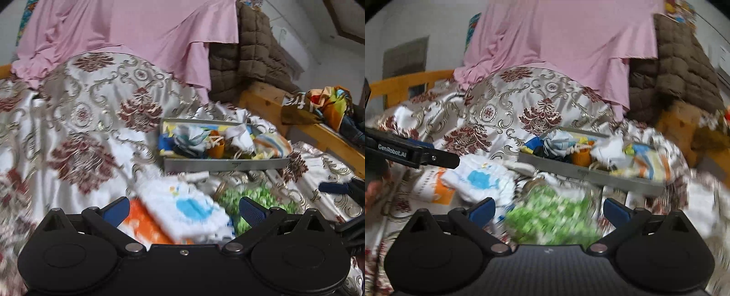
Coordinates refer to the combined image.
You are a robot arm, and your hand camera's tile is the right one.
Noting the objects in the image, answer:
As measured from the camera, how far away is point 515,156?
1.462ft

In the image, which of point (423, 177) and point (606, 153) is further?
point (606, 153)

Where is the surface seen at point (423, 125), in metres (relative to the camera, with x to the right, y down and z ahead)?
(-0.335, -0.087, 0.352)

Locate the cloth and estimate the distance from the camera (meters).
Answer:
[483, 180], 0.269 meters

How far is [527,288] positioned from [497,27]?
4.367 ft

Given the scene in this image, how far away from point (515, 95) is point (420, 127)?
385 millimetres

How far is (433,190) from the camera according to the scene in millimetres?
217

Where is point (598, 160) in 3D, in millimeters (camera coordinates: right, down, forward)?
(104, 6, 354)

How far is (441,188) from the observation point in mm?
225

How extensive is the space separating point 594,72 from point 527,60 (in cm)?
42.8

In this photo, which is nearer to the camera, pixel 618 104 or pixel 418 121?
pixel 418 121

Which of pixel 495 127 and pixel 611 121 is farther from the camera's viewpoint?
pixel 611 121

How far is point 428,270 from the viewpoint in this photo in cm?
3.4

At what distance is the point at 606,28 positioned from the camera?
812mm

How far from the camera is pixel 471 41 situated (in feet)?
2.97

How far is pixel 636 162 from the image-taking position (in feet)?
1.14

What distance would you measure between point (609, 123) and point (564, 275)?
666 mm

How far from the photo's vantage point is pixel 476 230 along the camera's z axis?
6.5 cm
